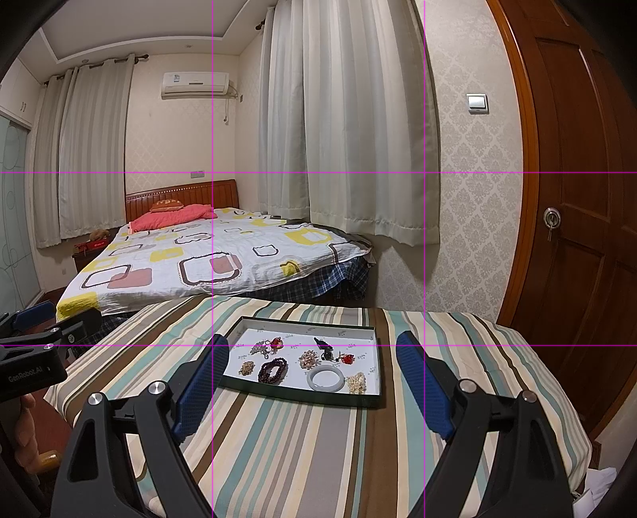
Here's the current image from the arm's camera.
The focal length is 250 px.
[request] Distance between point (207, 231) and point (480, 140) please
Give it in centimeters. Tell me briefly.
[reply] approx 163.3cm
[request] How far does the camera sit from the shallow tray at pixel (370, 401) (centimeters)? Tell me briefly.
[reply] That's 35.5cm.
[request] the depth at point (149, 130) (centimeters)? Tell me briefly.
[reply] About 200.3cm.
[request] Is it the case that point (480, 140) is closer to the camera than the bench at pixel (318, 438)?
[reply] No
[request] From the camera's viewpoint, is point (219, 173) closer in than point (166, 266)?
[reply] No
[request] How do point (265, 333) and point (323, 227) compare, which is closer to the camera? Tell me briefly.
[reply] Point (265, 333) is nearer the lens.
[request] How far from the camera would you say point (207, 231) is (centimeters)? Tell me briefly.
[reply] Estimated at 155.2cm.
